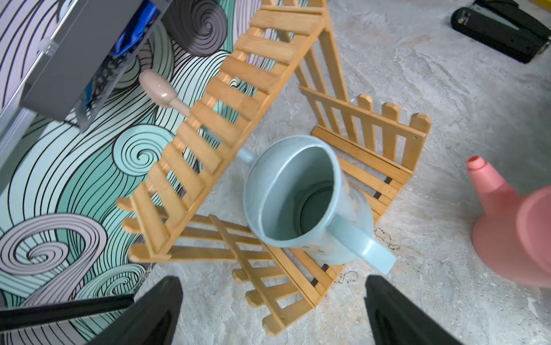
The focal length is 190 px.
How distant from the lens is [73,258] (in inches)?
18.41

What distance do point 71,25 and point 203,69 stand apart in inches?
11.18

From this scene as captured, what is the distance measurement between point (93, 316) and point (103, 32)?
2.223ft

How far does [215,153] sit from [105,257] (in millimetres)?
558

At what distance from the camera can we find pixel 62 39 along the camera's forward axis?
7.86 inches

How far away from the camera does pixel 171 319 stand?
8.7 centimetres

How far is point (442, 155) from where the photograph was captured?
1.109ft

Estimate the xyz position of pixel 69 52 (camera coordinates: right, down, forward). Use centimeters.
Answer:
(-21.9, -12.3, 20.8)

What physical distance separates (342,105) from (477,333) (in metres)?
0.34

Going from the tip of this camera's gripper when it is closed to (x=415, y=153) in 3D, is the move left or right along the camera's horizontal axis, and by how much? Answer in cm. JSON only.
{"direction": "right", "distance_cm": 20.6}

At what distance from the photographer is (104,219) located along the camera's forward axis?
0.47 m

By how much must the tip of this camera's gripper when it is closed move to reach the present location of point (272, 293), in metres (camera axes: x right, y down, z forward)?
(0.000, 0.110, 0.184)

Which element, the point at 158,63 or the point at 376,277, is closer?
the point at 376,277

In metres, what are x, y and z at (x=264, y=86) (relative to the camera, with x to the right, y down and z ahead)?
(-0.007, -0.080, 0.189)

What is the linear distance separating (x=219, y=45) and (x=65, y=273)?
2.097 ft

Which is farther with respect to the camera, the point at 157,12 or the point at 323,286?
the point at 323,286

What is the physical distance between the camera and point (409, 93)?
397mm

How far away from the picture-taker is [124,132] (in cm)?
42.0

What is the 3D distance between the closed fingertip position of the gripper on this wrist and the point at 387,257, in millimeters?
113

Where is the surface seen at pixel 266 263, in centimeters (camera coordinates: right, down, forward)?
(-1.2, 18.3, 42.8)

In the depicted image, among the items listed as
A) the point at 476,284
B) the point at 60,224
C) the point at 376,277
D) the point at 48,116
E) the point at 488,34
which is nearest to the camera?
the point at 376,277

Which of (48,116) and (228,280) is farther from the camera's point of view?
(228,280)

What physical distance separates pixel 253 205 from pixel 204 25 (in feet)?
1.37

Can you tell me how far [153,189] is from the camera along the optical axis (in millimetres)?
231

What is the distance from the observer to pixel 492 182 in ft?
0.74

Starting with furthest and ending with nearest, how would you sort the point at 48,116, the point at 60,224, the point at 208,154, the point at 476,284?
1. the point at 60,224
2. the point at 476,284
3. the point at 48,116
4. the point at 208,154

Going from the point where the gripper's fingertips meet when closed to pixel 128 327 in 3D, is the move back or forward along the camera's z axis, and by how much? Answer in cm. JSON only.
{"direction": "back", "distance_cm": 3.1}
